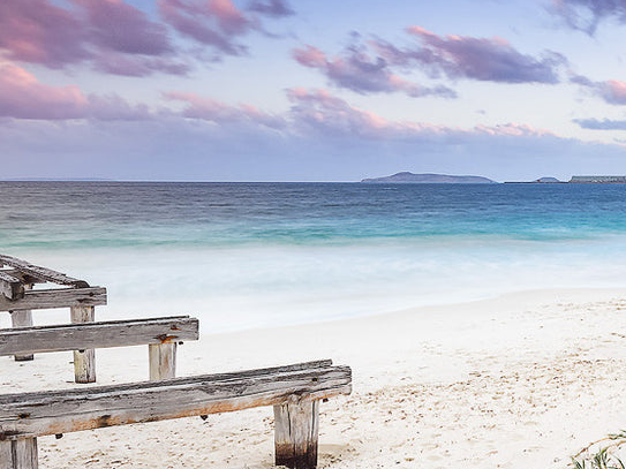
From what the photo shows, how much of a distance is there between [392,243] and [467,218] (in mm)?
21173

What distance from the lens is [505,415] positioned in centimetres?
703

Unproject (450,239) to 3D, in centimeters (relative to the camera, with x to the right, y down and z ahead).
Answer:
(585, 20, 3496)

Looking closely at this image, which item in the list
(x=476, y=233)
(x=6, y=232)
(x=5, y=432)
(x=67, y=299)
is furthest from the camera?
(x=6, y=232)

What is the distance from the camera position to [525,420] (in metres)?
6.78

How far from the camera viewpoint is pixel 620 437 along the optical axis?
4.54 m

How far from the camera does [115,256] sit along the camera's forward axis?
30549 mm

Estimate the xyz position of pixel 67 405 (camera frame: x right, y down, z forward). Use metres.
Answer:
(-1.33, 1.02, 5.80)

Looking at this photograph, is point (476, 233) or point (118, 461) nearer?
point (118, 461)

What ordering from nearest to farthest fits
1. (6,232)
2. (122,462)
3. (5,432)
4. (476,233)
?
(5,432) < (122,462) < (476,233) < (6,232)

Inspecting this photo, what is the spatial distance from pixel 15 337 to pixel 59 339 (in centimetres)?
30

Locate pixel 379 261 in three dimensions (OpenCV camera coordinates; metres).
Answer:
(2.28, 0.81, 26.39)

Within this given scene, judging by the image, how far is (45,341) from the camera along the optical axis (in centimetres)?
793

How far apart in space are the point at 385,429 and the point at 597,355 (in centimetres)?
339

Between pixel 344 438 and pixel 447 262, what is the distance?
18.8 m

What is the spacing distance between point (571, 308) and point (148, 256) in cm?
1854

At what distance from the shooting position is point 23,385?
35.3 ft

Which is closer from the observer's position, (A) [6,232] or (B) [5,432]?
(B) [5,432]

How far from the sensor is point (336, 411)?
8.09 metres

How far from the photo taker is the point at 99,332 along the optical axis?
315 inches

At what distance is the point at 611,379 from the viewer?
788cm

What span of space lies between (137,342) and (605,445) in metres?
4.23

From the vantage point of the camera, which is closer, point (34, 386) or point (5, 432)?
point (5, 432)
